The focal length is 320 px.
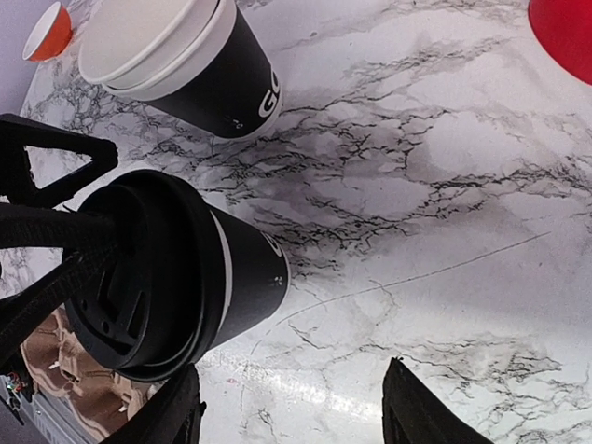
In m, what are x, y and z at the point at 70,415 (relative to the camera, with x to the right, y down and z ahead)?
(-0.282, 0.246, 0.284)

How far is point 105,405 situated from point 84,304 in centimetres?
20.8

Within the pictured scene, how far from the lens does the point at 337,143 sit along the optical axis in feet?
0.689

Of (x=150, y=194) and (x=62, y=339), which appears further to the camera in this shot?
(x=62, y=339)

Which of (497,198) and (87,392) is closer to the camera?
(497,198)

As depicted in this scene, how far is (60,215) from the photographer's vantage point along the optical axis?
0.264 ft

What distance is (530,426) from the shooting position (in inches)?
5.47

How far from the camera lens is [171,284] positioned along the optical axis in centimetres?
9.8

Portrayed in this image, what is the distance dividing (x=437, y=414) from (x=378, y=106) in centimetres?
18.9

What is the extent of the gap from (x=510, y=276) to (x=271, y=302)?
144 millimetres

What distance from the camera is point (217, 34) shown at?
130 mm

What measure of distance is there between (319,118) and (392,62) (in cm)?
6.9

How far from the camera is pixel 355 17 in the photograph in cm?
21.8

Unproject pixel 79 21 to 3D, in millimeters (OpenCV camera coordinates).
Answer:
(-381, -355, 401)

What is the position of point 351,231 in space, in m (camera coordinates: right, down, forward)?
(0.035, 0.006, 0.199)

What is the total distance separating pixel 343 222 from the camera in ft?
0.661

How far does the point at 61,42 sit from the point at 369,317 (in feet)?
1.973

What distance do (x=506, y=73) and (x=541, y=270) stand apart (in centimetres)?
13.3

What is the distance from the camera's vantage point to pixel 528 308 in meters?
0.154

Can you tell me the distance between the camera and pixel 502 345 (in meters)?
0.157

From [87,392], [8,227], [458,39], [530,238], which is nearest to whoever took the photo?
[8,227]

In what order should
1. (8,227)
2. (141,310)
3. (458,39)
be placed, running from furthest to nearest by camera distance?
1. (458,39)
2. (141,310)
3. (8,227)
